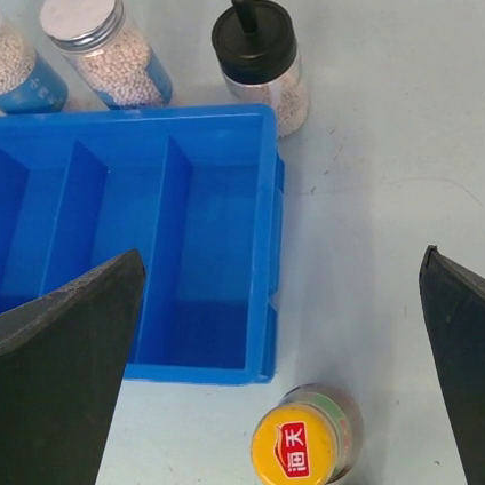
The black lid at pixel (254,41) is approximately 6.6 cm in width.
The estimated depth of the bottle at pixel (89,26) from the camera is 33.2 cm.
